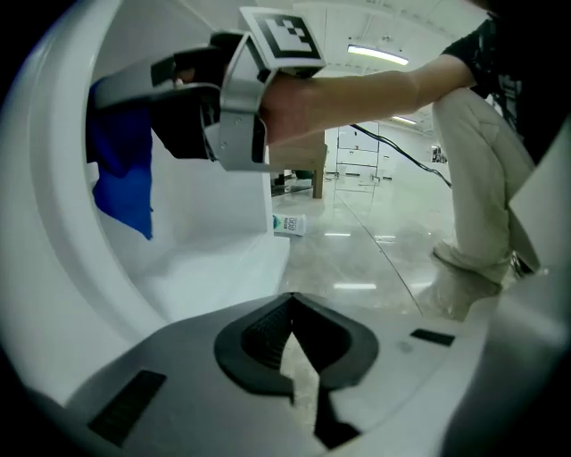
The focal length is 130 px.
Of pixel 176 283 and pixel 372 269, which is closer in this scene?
pixel 176 283

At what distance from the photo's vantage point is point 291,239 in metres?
0.403

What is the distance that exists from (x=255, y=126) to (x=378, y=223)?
0.585 m

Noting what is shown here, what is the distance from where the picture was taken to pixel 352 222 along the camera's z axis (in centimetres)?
51.7

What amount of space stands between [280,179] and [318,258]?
4.311 ft

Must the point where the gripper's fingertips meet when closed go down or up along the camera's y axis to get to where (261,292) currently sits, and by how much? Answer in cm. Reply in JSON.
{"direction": "down", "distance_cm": 3.7}

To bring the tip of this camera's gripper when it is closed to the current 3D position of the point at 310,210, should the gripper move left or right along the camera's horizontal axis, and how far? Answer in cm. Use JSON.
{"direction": "right", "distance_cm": 11.1}

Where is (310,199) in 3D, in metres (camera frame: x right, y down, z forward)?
(0.157, -0.188, 0.873)

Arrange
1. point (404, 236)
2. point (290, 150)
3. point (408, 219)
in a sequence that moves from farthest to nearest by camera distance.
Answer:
point (290, 150) > point (408, 219) > point (404, 236)

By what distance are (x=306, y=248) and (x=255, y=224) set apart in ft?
0.533

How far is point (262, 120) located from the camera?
105 millimetres

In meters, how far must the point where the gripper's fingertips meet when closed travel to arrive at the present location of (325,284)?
0.161

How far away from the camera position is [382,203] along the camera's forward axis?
0.830 metres

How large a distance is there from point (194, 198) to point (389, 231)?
0.614m

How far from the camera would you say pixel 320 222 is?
0.521 meters

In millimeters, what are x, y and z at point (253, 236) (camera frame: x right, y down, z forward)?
(-65, 18, 255)

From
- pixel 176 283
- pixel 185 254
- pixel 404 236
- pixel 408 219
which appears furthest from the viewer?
pixel 408 219

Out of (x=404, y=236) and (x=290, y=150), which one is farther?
(x=290, y=150)

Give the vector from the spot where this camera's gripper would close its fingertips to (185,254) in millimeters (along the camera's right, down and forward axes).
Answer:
(-186, -6, 90)

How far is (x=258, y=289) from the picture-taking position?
0.179 meters

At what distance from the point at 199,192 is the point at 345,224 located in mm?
484

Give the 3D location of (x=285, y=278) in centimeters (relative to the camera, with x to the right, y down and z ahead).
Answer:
(-0.3, 10.4, 26.3)

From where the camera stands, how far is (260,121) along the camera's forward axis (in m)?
0.098

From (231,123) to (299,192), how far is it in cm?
105.2

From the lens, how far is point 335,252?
0.340 meters

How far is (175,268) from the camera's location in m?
0.168

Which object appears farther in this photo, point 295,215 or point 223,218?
point 295,215
